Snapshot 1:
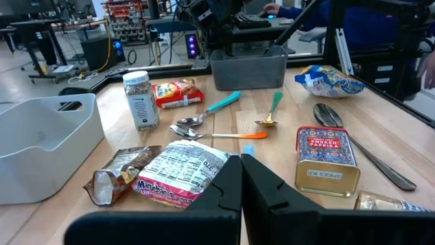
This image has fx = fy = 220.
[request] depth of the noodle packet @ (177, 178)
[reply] 24.0 cm.
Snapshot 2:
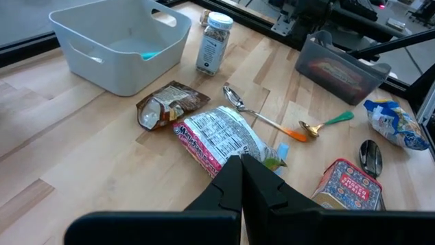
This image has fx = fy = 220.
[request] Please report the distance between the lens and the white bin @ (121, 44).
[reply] 44.0 cm.
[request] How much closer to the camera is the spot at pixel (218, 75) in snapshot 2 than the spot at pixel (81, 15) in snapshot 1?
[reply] 356.5 cm.
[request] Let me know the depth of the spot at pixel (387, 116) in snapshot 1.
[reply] 40.2 cm.
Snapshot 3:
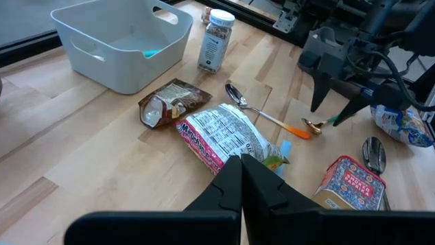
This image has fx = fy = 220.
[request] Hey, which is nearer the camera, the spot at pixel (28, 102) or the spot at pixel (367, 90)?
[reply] The spot at pixel (28, 102).
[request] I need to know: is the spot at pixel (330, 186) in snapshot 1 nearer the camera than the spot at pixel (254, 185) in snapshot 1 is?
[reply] No.
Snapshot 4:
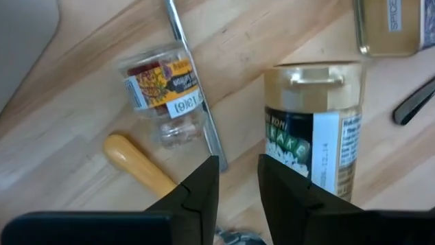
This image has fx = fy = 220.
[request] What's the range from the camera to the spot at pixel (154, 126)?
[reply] 12.6 cm.
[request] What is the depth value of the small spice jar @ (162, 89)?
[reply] 11.5 cm.
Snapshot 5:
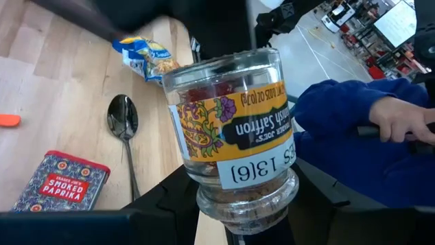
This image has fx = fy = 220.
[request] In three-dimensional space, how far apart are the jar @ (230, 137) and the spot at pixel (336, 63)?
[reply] 511.6 cm.
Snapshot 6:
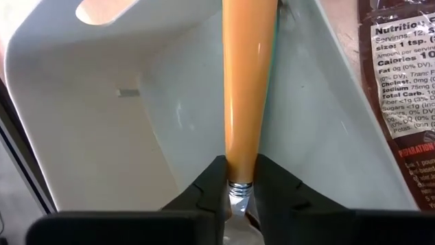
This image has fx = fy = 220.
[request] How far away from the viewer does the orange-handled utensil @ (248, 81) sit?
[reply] 7.9 cm.
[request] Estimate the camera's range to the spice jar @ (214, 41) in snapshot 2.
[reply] 39.9 cm.
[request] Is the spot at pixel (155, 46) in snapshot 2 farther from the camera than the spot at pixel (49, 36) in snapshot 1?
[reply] No.
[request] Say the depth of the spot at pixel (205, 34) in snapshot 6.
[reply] 14.4 cm.
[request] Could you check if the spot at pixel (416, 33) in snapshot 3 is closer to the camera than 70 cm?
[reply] Yes.
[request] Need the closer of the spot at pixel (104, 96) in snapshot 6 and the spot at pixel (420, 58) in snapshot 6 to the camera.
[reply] The spot at pixel (420, 58) in snapshot 6.
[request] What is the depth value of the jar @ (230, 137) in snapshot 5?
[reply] 6.3 cm.
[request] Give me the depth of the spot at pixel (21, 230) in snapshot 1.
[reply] 25.7 cm.
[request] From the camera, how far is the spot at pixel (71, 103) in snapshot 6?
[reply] 12.9 cm.
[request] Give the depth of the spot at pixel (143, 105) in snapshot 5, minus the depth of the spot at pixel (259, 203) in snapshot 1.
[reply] 31.2 cm.
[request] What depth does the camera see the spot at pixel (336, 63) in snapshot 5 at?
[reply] 443.0 cm.
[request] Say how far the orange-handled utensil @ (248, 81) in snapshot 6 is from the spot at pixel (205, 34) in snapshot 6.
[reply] 7.9 cm.
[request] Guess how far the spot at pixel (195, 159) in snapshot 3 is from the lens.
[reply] 29.4 cm.
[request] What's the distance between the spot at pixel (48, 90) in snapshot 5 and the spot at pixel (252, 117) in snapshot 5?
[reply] 34.9 cm.
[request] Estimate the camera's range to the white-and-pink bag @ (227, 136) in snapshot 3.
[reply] 26.6 cm.
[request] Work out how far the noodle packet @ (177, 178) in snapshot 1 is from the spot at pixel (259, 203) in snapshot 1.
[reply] 18.4 cm.
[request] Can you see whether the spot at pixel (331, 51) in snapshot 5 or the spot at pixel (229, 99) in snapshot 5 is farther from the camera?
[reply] The spot at pixel (331, 51) in snapshot 5.
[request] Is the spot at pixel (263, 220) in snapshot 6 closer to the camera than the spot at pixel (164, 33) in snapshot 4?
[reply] Yes.
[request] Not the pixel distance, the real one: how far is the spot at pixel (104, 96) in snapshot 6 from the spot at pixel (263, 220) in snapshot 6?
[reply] 12.4 cm.
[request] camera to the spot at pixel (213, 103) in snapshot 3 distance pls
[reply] 38.3 cm.
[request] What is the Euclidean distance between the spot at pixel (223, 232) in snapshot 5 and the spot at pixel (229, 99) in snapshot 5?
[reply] 32.3 cm.
